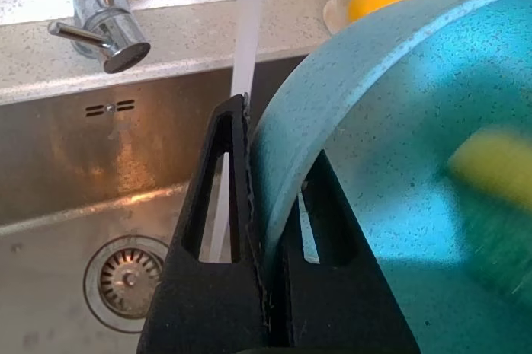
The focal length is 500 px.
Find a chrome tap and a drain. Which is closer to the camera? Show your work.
Chrome tap: at (107, 37), depth ~ 40.3 cm
Drain: at (124, 266), depth ~ 57.3 cm
Depths: 40.3 < 57.3
Answer: chrome tap
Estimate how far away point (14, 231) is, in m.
0.58
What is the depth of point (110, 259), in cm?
57.4
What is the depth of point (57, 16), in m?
0.50
